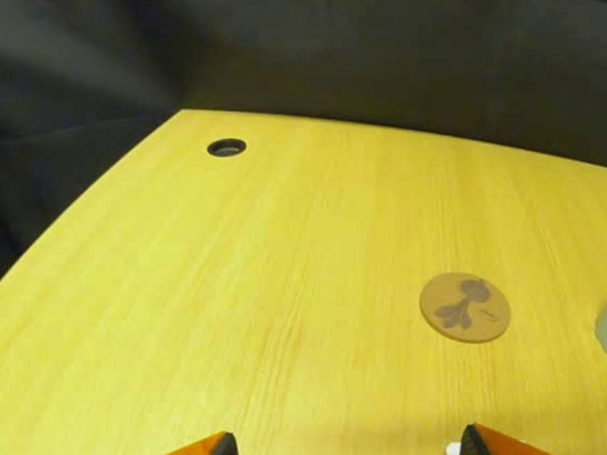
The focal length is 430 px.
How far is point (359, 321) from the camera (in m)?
0.344
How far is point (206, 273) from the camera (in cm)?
36.6
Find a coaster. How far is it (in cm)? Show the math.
Location: (463, 304)
Edge pixels: (422, 293), (508, 322)
Apparent size = √((508 - 422)² + (322 - 293)²) = 91 px
Real size ≈ 8.1 cm
Distance from the camera = focal length · real size / apparent size = 430 · 8.1 / 91 = 38.3 cm
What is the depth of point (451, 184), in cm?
52.7
